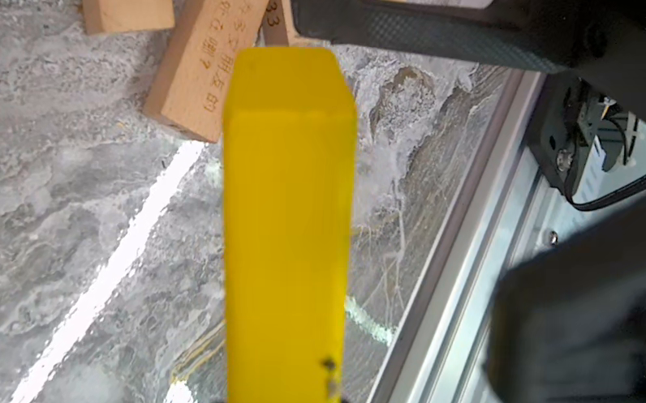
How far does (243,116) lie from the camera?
0.182ft

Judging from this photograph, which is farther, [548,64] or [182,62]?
[182,62]

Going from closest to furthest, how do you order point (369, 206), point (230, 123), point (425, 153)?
point (230, 123)
point (369, 206)
point (425, 153)

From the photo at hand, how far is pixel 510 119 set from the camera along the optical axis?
351 millimetres

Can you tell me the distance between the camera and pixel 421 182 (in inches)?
11.56

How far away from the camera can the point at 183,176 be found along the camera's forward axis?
194 mm

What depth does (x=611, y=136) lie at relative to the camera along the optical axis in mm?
437

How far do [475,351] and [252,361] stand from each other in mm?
305

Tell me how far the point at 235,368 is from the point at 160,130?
13.1 centimetres

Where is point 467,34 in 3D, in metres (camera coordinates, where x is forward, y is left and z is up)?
(0.132, -0.035, 0.039)

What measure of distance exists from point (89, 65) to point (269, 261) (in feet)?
0.429

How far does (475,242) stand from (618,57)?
0.693 feet

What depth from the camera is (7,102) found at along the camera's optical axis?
0.150 metres

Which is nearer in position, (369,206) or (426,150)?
(369,206)

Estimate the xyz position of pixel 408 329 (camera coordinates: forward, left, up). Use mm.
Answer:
(301, -43, -60)

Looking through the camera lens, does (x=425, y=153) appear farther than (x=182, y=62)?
Yes

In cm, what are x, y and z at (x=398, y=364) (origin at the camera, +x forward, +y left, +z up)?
(29.9, -3.7, -7.5)

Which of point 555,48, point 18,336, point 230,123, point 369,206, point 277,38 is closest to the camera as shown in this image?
point 230,123

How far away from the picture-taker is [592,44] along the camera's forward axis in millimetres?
141

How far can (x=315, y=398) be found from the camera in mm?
72

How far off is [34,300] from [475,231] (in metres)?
0.246

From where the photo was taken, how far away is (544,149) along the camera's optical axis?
0.370m

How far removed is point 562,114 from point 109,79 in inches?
12.27
